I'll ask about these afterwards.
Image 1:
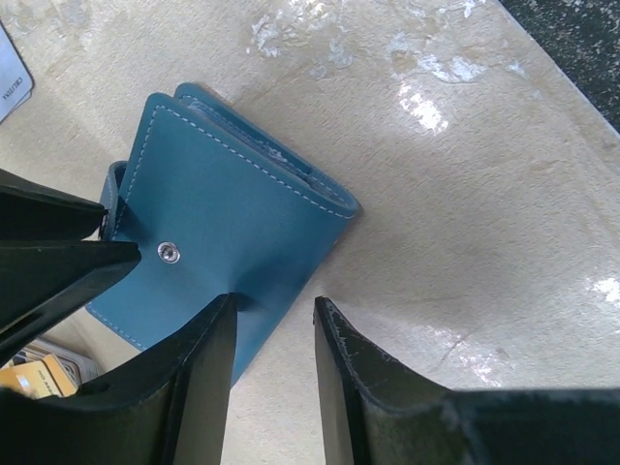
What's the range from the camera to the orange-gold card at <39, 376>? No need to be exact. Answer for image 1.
219 mm.
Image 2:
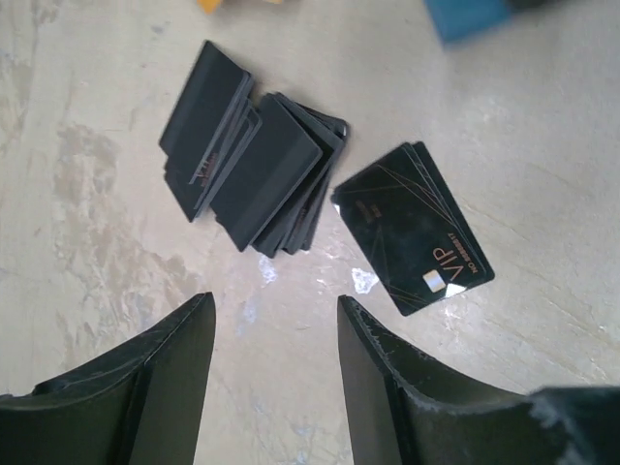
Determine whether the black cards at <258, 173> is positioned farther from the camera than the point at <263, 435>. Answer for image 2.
No.
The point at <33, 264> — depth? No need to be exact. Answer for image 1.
103 mm.
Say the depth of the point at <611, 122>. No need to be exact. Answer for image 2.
194 mm.
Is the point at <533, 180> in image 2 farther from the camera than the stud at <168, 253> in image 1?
Yes.
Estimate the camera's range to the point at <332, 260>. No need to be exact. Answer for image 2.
265 mm.
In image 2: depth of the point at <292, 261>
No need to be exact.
278 mm.
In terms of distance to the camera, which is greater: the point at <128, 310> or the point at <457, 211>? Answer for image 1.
The point at <128, 310>.
